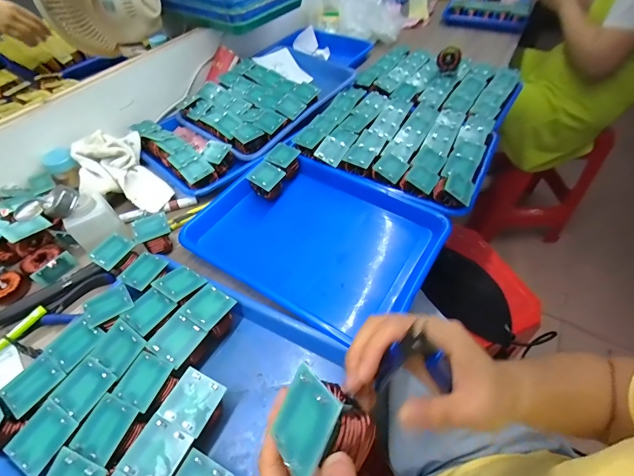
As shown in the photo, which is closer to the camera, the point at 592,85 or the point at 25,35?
the point at 25,35

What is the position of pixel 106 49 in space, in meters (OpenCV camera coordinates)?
(-0.464, -0.414, 0.689)

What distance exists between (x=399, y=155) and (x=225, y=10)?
48.2 cm

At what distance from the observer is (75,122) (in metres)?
0.562

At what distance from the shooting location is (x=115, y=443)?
0.279 m

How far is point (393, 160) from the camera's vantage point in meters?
0.519

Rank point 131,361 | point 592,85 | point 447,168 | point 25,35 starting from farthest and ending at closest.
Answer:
point 592,85 → point 25,35 → point 447,168 → point 131,361

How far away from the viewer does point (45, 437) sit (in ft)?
0.925

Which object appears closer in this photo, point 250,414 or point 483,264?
point 250,414

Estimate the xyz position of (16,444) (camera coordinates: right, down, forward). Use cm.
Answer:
(-26.6, 18.3, 27.7)

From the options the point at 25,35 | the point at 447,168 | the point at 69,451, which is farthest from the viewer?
the point at 25,35

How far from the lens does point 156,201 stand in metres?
0.511

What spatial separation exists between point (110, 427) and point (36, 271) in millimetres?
263

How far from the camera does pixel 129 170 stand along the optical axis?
0.552 meters

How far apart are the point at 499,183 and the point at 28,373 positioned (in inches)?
57.91

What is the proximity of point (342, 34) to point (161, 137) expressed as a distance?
77.3 cm

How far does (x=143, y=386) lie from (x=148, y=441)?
5.0 centimetres

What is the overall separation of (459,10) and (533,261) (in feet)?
3.798

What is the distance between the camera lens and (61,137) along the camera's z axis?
1.781 ft

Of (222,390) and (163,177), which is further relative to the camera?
(163,177)

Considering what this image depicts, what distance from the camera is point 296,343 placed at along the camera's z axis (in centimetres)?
37.0

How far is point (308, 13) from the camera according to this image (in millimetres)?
1057

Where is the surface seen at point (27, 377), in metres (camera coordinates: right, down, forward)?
(-0.290, 0.140, 0.314)
